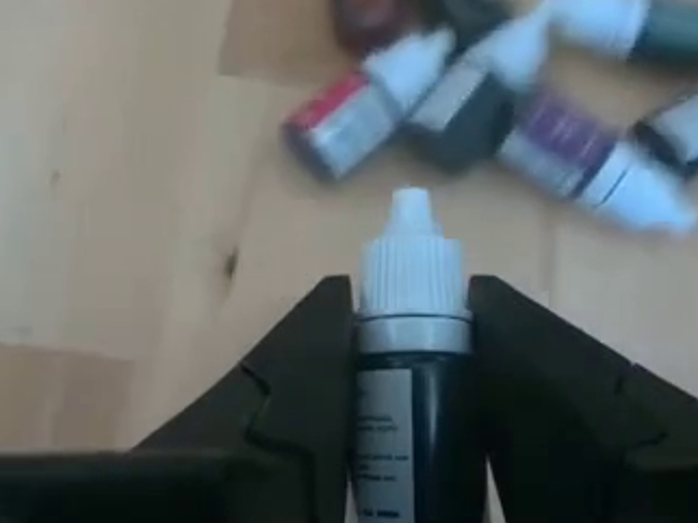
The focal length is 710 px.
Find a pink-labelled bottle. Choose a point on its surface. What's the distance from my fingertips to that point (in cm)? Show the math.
Where the fingertips would meet: at (410, 301), depth ≈ 10.9 cm
Pink-labelled bottle: at (343, 124), depth ≈ 16.1 cm
Forward = object depth - fingertip depth = 16.1 - 10.9 = 5.2 cm
Right of the fingertips ≈ -1.0 cm
Down from the fingertips ≈ -3.1 cm
Straight-line distance = sqrt(forward^2 + right^2 + down^2) = sqrt(5.2^2 + (-1.0)^2 + (-3.1)^2) = 6.1 cm
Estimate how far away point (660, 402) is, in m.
0.066
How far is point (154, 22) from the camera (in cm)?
18.8
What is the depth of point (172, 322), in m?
0.162
